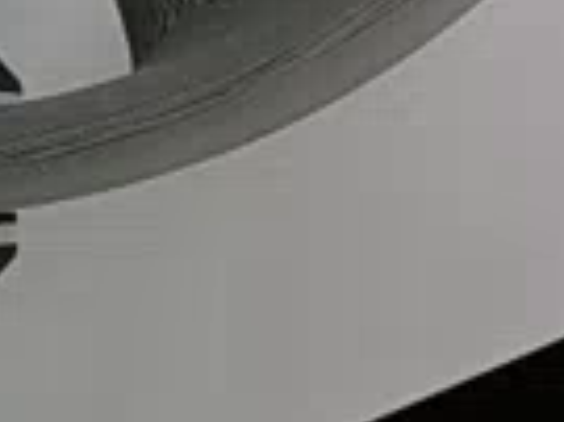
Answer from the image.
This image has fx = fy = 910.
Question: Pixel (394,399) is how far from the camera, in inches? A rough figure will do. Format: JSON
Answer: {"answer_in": 16}

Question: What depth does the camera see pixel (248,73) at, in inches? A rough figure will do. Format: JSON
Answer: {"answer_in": 5}

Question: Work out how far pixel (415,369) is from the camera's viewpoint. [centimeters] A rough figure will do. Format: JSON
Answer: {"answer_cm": 40}

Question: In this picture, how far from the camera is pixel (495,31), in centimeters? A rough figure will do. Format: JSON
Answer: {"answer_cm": 39}

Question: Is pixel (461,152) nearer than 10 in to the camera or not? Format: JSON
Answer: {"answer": false}

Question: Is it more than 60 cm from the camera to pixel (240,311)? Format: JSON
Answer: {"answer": false}

